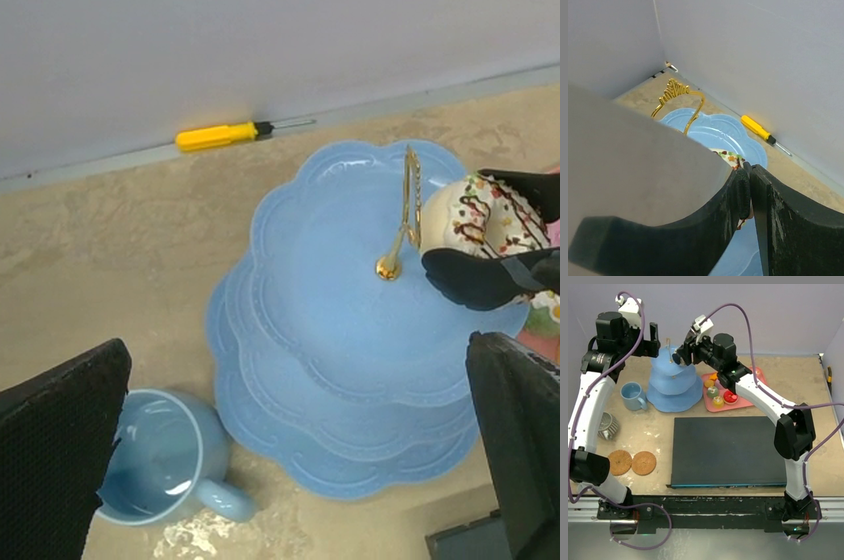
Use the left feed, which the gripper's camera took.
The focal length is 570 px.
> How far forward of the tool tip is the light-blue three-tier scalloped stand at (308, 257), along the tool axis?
13.1 centimeters
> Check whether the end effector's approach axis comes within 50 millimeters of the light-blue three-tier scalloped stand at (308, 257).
no
